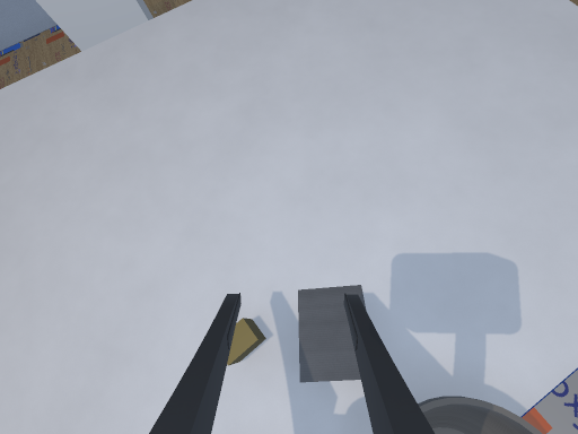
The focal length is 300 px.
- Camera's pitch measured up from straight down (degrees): 23°
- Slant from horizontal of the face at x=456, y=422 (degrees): 44°
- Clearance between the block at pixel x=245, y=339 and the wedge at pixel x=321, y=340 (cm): 2.6 cm
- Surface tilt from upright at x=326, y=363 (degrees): 67°
